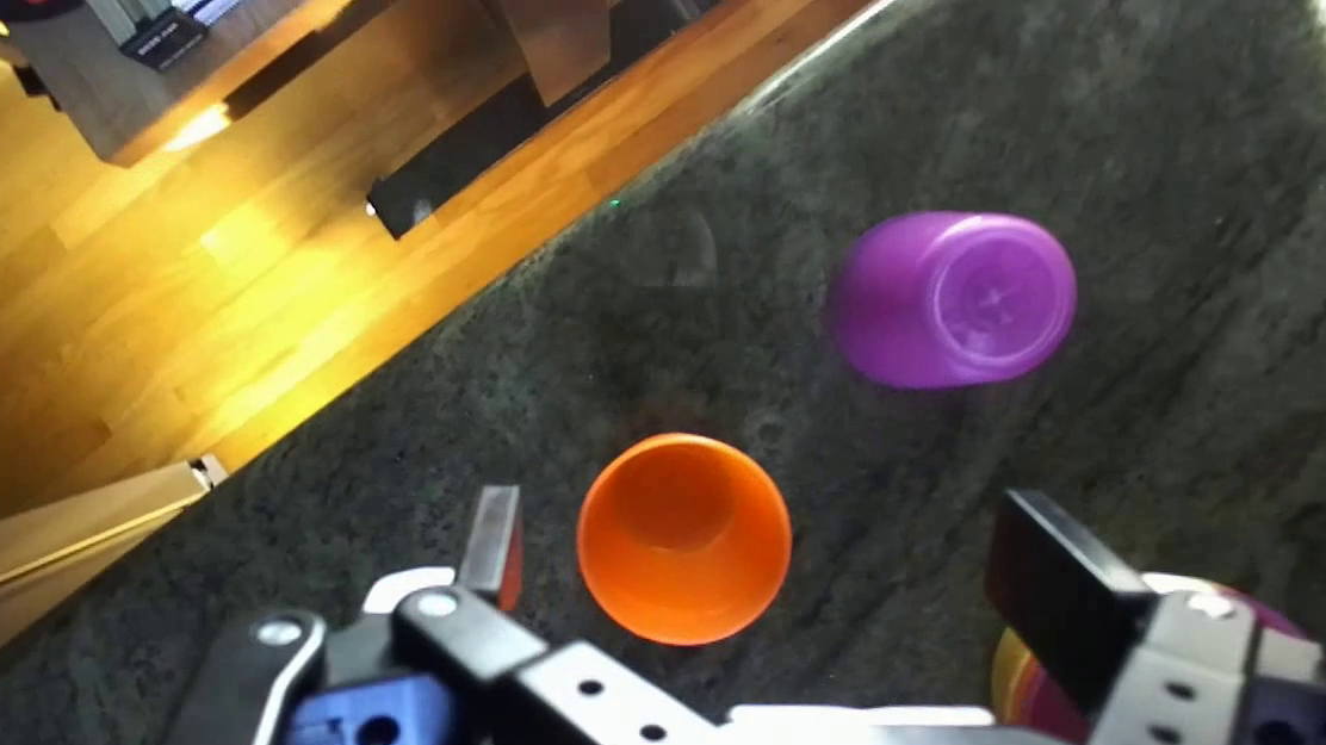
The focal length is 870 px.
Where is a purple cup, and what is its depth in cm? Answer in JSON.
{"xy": [952, 299], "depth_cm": 30.1}
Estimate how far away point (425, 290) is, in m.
1.34
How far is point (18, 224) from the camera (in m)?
1.36
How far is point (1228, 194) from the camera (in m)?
0.37
